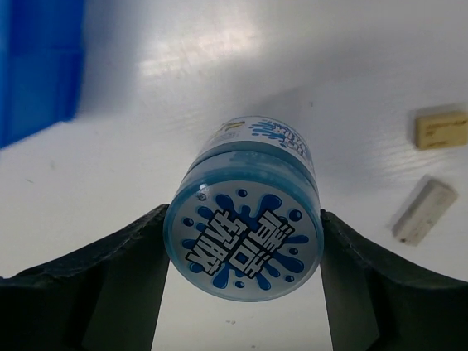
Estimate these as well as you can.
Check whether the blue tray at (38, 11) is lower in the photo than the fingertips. No.
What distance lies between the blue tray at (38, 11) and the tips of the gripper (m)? I estimate 0.156 meters.
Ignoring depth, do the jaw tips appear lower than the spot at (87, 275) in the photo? No.
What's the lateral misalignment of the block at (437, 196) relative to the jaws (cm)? About 13.9 centimeters right, I think.
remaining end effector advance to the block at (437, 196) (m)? 0.062 meters.
